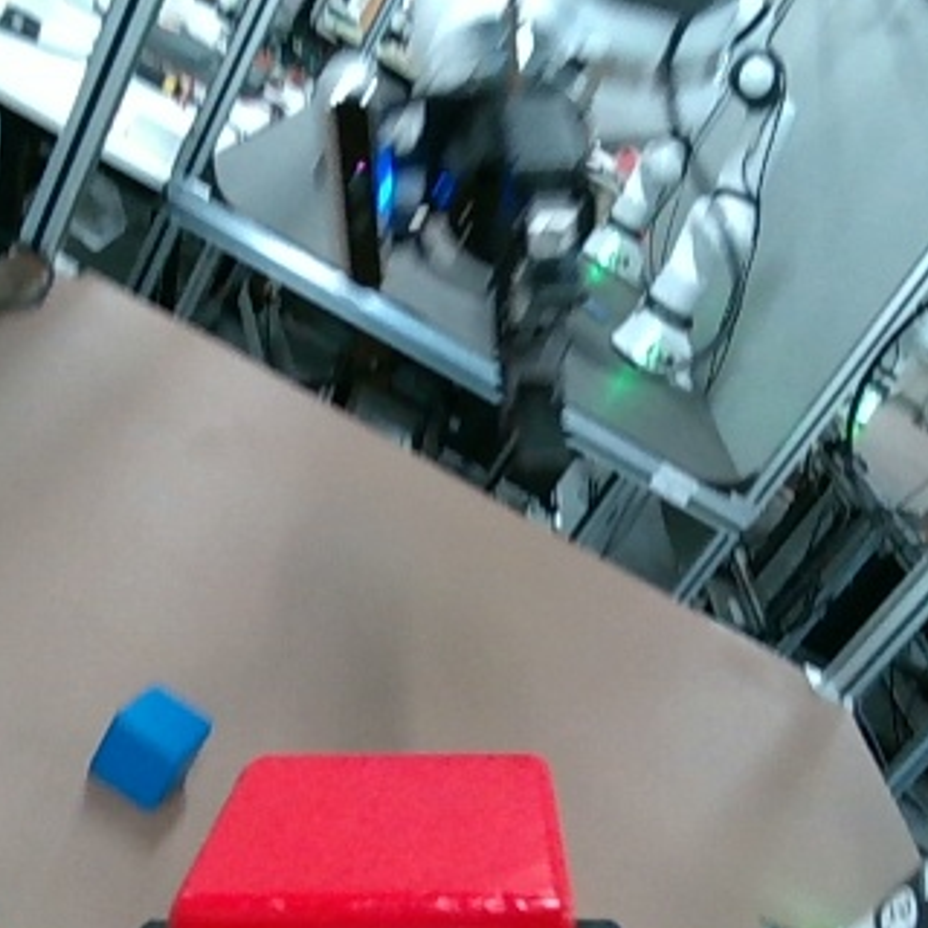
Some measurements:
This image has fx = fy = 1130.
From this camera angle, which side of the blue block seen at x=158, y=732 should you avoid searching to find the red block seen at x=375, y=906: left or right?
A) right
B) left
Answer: B
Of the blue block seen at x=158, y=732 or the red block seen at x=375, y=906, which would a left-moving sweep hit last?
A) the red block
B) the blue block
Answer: B
